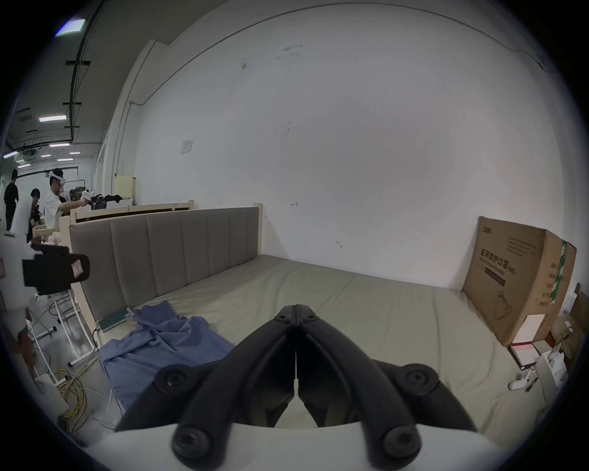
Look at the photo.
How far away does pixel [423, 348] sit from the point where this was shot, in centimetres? 39.5 centimetres
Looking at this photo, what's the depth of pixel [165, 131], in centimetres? 176.5 centimetres
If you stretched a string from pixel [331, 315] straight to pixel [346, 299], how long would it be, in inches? 6.1 inches
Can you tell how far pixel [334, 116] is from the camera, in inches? 37.3 inches
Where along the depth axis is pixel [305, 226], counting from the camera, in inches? 45.5 inches
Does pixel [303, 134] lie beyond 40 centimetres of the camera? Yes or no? yes
